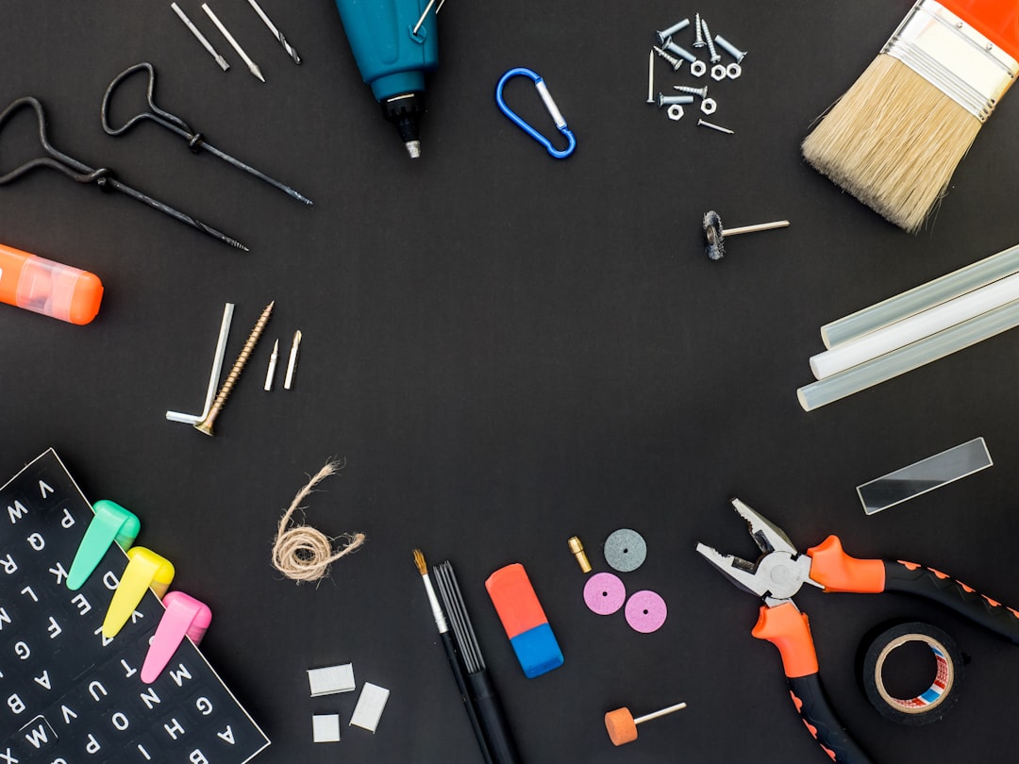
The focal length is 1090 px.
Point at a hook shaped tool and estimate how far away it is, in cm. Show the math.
Position in the image: (177, 126)
Edges: (108, 88), (308, 204)
Size in the image = √((308 − 108)² + (204 − 88)²) = 231 px
Actual size ≈ 10.9 cm
Depth = focal length × actual size ÷ size in the image = 1090 × 10.9 ÷ 231 = 51.4 cm
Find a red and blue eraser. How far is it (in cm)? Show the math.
Position in the image: (524, 621)
Edges: (500, 568), (546, 672)
Size in the image = √((546 − 500)² + (672 − 568)²) = 114 px
Actual size ≈ 5.4 cm
Depth = focal length × actual size ÷ size in the image = 1090 × 5.4 ÷ 114 = 51.6 cm
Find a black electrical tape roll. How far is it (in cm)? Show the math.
Position in the image: (938, 687)
Edges: (903, 723), (926, 623)
Size in the image = √((926 − 903)² + (723 − 623)²) = 103 px
Actual size ≈ 4.8 cm
Depth = focal length × actual size ÷ size in the image = 1090 × 4.8 ÷ 103 = 50.8 cm
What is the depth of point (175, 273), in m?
0.524
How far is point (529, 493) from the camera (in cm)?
52.6
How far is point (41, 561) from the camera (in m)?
0.511
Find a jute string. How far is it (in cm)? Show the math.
Position in the image: (309, 539)
Edges: (298, 581), (328, 461)
Size in the image = √((328 − 298)² + (581 − 461)²) = 124 px
Actual size ≈ 5.8 cm
Depth = focal length × actual size ÷ size in the image = 1090 × 5.8 ÷ 124 = 51.0 cm
